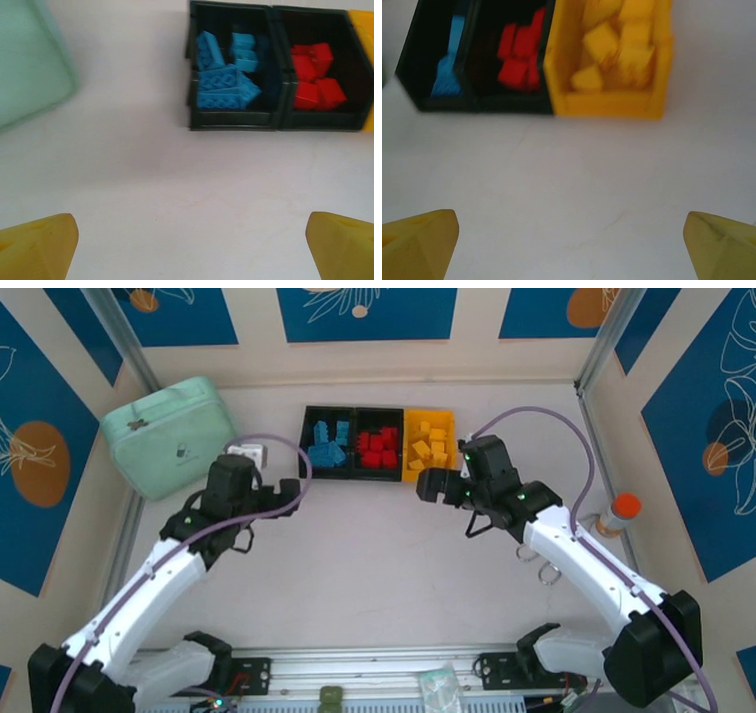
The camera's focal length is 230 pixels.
Centering the claw on the black bin located at (232, 70) means moving it 0.059 meters to the right and 0.021 meters up.
Compared with the jaws, the mint-green zip case located at (29, 64) is off to the left.
Looking down the gripper's axis, the fingertips are behind the black bin located at (232, 70) by 0.258 meters.
The TCP, moving up or down in the tool frame to center on the mint-green zip case located at (29, 64), needs to go 0.039 meters up.
